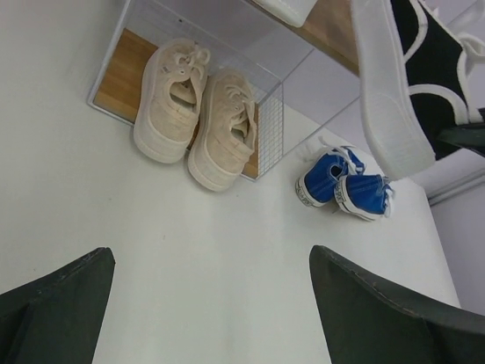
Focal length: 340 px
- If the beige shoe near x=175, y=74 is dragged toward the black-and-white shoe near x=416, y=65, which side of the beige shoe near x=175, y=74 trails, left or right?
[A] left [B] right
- [A] left
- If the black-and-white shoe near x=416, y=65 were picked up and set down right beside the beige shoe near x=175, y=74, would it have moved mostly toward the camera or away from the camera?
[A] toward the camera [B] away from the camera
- [B] away from the camera
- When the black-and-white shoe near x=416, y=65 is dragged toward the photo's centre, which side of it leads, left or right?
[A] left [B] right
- [A] left
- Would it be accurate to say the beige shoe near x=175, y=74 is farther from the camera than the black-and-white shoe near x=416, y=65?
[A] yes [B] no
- [A] yes
